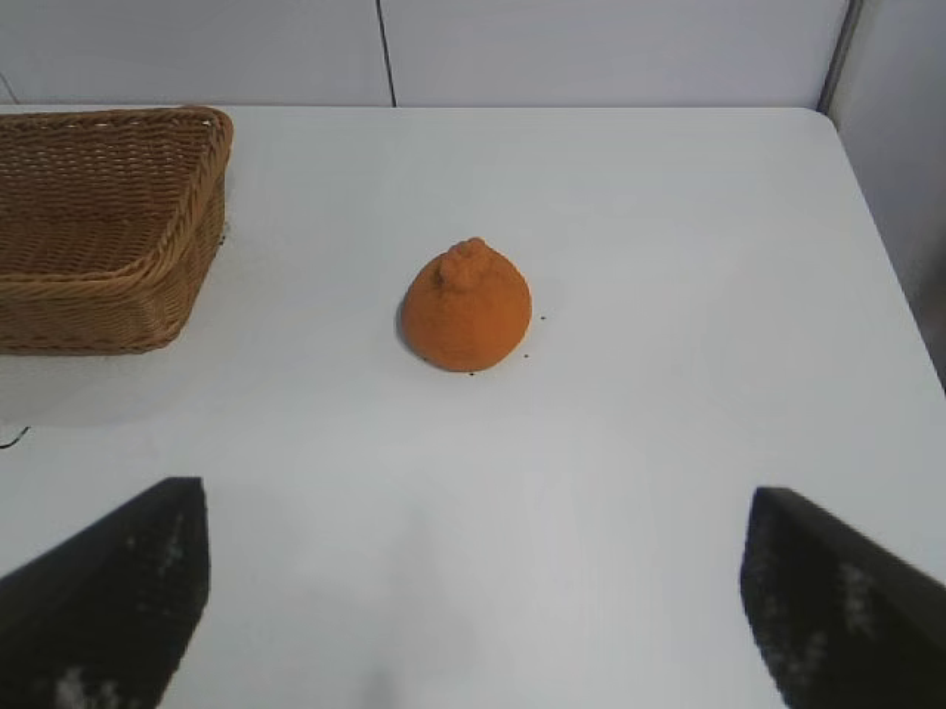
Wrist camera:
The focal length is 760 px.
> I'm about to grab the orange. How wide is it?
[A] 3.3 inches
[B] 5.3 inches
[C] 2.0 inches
A
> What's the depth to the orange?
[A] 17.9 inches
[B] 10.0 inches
A
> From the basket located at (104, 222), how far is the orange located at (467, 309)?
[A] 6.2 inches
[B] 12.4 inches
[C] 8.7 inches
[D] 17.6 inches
B
